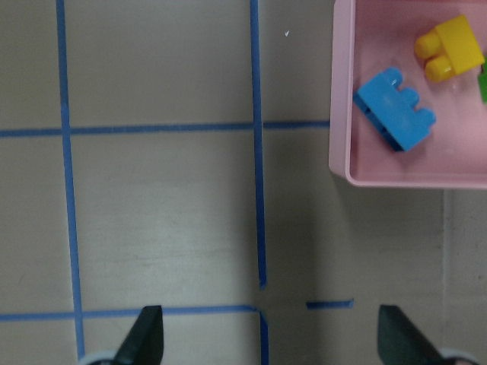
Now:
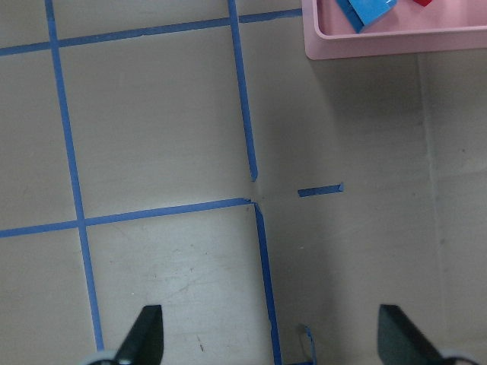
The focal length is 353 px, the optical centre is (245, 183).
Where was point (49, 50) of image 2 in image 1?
[60, 137]
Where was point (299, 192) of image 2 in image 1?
[307, 304]
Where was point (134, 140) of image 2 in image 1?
[141, 237]
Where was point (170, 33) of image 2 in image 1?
[189, 131]
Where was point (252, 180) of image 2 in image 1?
[259, 289]
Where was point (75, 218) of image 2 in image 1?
[72, 310]
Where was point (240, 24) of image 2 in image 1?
[263, 129]
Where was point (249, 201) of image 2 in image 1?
[255, 309]
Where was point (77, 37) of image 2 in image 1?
[90, 125]
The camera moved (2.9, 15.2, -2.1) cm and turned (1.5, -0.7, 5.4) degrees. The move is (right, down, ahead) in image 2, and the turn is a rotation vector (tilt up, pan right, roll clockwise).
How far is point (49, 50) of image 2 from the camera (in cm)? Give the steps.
In image 1: (60, 137)
Lens distortion: small
With the camera's turn undone = (60, 137) rotated by (-1.5, 0.7, -5.4) degrees = (63, 164)
Parallax in y = 164 - 50 = 114 px
Pixels from centre = 164 - 183 = -19 px
Depth = (focal length · move down - pixels from centre · move ahead) / parallax = (353 · 15.2 - (-19) · (-2.1)) / 114 = (5365.6 - 39.9) / 114 = 5325.7 / 114 = 46.7 cm
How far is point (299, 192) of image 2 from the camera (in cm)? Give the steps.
In image 1: (307, 304)
Lens distortion: small
With the camera's turn undone = (307, 304) rotated by (-1.5, 0.7, -5.4) degrees = (324, 308)
Parallax in y = 308 - 192 = 116 px
Pixels from centre = 308 - 183 = 125 px
Depth = (focal length · move down - pixels from centre · move ahead) / parallax = (353 · 15.2 - 125 · (-2.1)) / 116 = (5365.6 - (-262.5)) / 116 = 5628.1 / 116 = 48.5 cm
